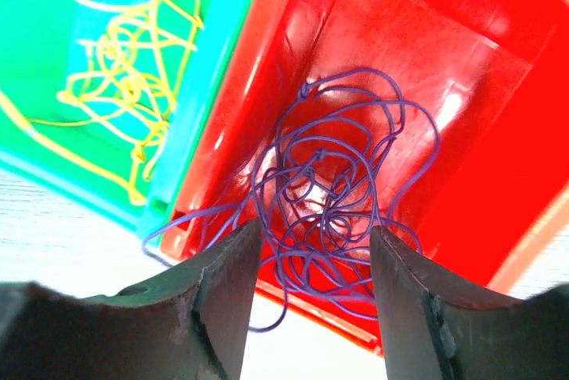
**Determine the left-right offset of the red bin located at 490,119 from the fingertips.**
Close to 89mm to the right.

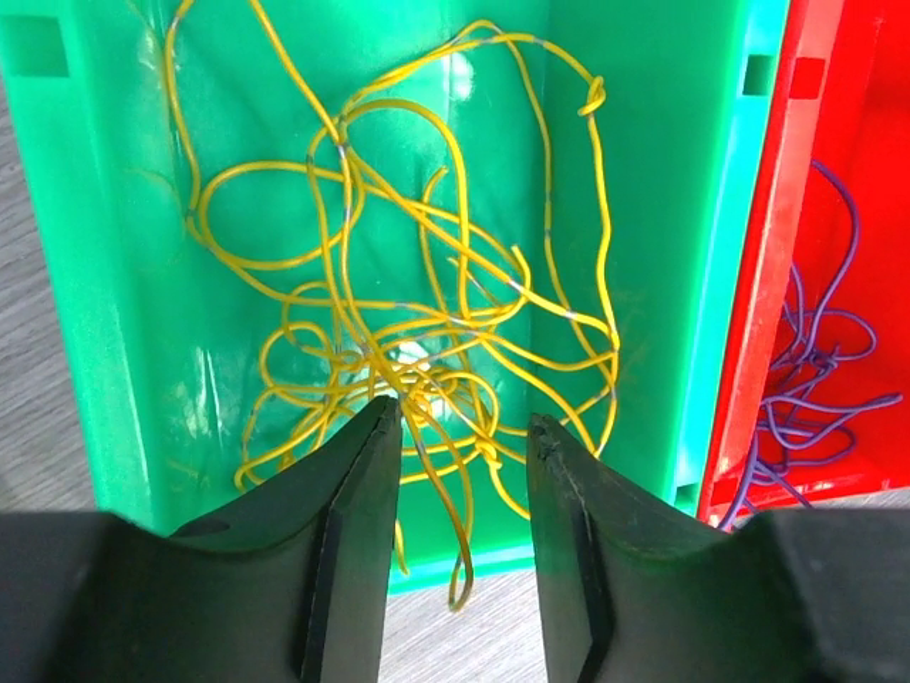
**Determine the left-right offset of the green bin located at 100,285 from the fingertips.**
Close to 49mm to the left.

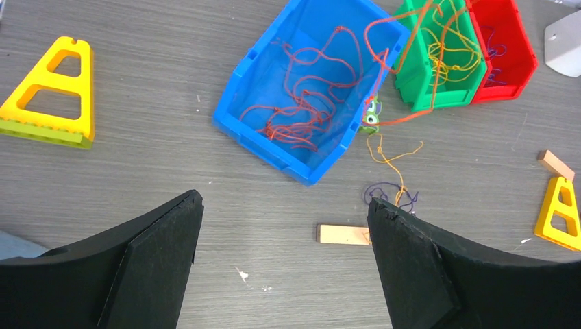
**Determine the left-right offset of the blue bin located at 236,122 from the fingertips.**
Close to 62mm to the left.

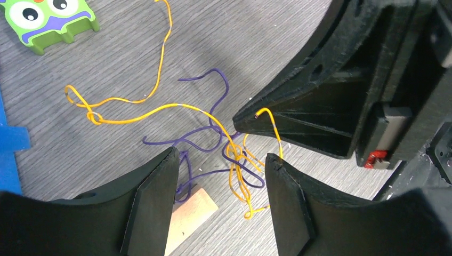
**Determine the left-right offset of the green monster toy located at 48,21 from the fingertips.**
Close to 114mm to the left.

